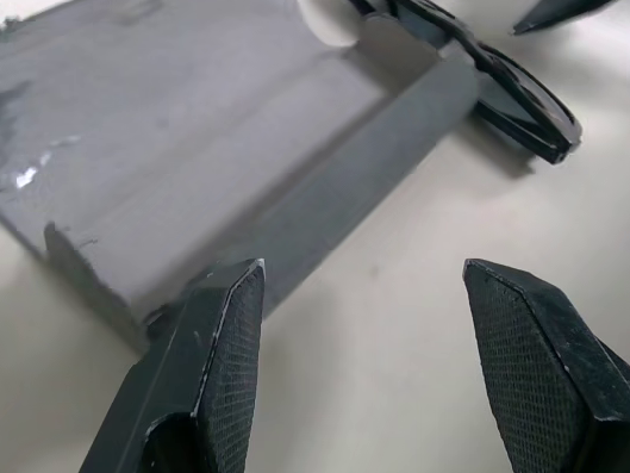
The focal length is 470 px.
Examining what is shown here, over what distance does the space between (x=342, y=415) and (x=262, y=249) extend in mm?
52

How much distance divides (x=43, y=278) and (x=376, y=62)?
154 millimetres

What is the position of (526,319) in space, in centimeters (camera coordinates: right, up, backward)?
(3.3, -1.3, -7.3)

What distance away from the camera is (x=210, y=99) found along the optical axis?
18.2 cm

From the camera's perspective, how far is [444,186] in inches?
7.44

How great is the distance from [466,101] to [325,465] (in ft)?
0.44

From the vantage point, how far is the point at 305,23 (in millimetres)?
216

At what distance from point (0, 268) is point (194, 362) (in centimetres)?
11.1

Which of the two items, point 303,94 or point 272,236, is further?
point 303,94

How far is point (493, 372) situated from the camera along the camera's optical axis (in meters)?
0.09

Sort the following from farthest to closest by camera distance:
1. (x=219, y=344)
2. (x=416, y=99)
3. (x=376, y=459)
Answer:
(x=416, y=99) → (x=376, y=459) → (x=219, y=344)

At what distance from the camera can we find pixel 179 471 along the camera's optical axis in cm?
6.0

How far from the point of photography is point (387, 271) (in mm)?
162

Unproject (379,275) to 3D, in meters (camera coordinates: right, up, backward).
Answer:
(0.022, -0.014, -0.161)

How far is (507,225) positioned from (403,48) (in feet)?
0.27

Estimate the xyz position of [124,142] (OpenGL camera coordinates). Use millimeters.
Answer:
(-66, 33, -164)

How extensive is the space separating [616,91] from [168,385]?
0.27 metres

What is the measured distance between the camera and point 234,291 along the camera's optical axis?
78 mm

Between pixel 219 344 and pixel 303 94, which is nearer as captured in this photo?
pixel 219 344

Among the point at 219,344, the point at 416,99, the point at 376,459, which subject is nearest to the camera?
the point at 219,344

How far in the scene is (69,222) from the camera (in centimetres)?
14.6

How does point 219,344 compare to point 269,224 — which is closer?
point 219,344

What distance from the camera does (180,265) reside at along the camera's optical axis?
0.14 meters
